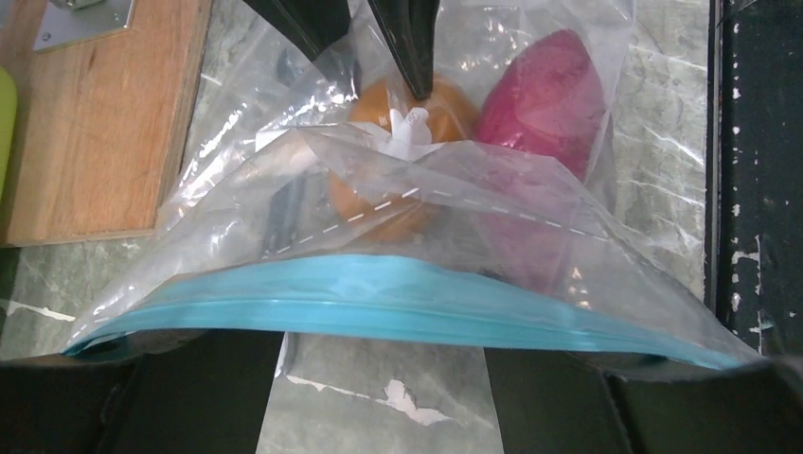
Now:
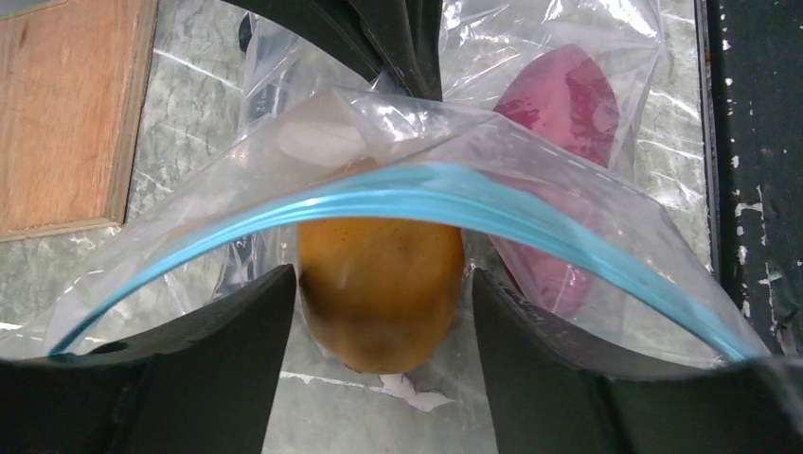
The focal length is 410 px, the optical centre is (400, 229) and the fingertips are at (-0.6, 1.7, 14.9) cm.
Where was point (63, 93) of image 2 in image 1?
[123, 113]
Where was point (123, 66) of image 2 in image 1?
[174, 91]
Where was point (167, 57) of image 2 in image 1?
[212, 82]
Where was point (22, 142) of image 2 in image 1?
[87, 155]
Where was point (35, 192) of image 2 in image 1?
[95, 201]
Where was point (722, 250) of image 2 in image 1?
[718, 294]
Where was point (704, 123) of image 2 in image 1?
[712, 166]
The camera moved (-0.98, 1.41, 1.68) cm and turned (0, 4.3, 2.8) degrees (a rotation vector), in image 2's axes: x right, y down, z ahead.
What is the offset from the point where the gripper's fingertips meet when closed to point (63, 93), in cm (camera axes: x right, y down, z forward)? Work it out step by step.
Match in image 1: (123, 113)
Lens distortion: small
Without the rotation = (123, 113) rotated by (0, -4.3, -2.8) degrees = (70, 122)
Shift in y = 122 - 93 = 29 px
Pixels from centre = 122 - 229 = -107 px
Depth = (focal length * move down - pixels from centre * move ahead) / shift = (410 * 1.41 - (-107) * 1.68) / 29 = (578.1 - (-179.76)) / 29 = 757.86 / 29 = 26.1 cm
Right of the camera ≈ -21.7 cm
Down from the camera ≈ -8.8 cm
From the fingertips = (right, down, depth) - fingertips = (-21.7, -8.8, 26.1) - (-0.6, 1.7, 14.9) = (-21.1, -10.5, 11.2) cm
Between the fingers? no
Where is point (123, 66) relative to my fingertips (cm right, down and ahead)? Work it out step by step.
Match in image 1: (174, 91)
Lens distortion: small
Without the rotation = (174, 91) rotated by (0, -4.3, -2.8) degrees = (125, 97)
Shift in y = 97 - 66 = 31 px
Pixels from centre = 97 - 229 = -132 px
Depth = (focal length * move down - pixels from centre * move ahead) / shift = (410 * 1.41 - (-132) * 1.68) / 31 = (578.1 - (-221.76)) / 31 = 799.86 / 31 = 25.8 cm
Right of the camera ≈ -17.7 cm
Down from the camera ≈ -10.4 cm
From the fingertips = (right, down, depth) - fingertips = (-17.7, -10.4, 25.8) - (-0.6, 1.7, 14.9) = (-17.1, -12.1, 10.9) cm
Between the fingers? no
